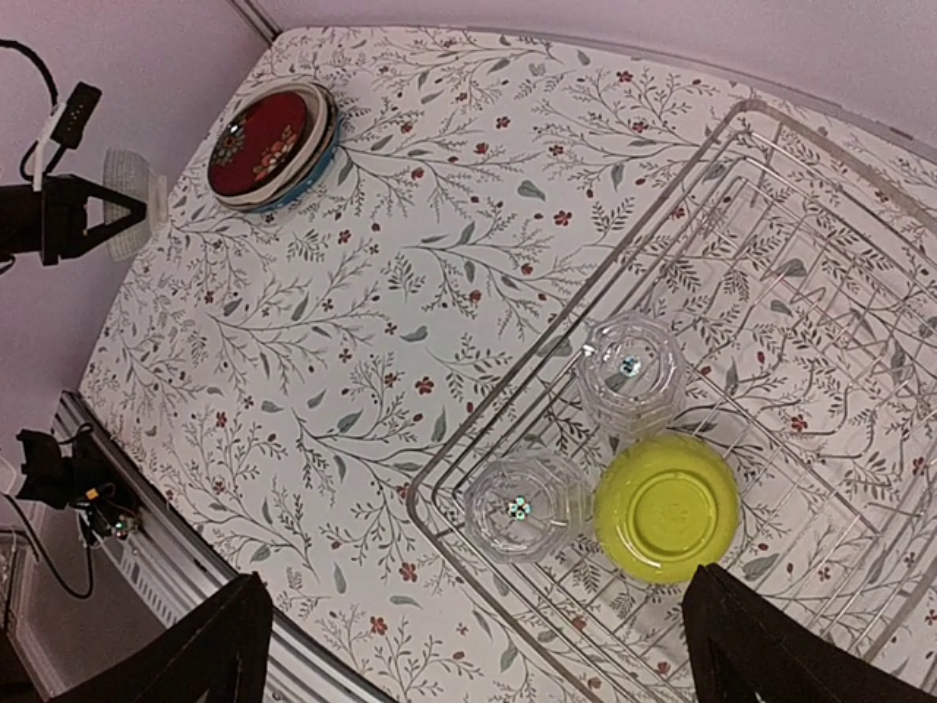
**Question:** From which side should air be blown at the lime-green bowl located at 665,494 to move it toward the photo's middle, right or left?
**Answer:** right

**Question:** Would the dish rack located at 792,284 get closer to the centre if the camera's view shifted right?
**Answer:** yes

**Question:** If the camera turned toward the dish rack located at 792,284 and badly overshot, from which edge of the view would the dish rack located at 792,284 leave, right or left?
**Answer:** left

